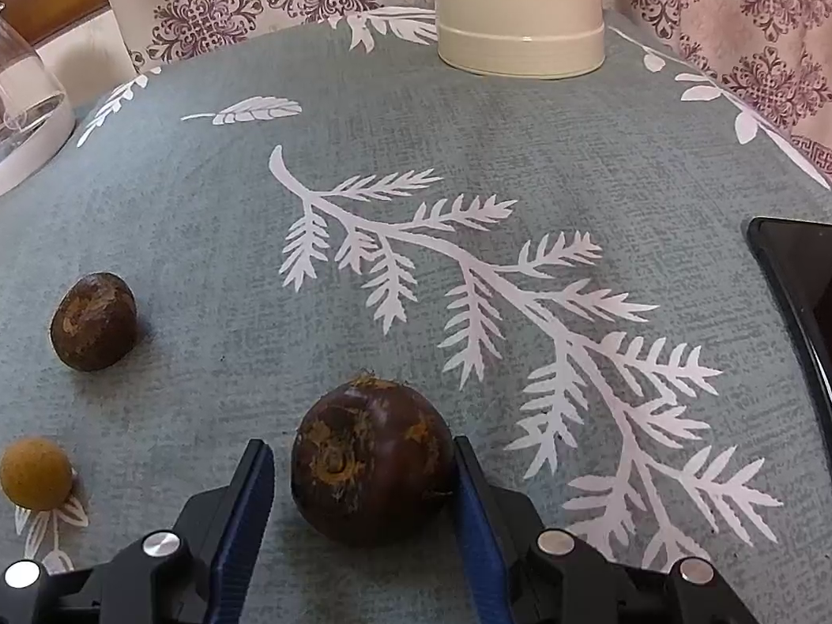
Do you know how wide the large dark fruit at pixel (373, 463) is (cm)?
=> 4.1 centimeters
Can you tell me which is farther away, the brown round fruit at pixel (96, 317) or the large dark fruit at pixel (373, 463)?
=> the brown round fruit
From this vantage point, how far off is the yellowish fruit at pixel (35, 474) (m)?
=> 0.131 meters
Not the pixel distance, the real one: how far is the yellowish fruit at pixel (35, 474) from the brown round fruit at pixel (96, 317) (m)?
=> 0.066 meters
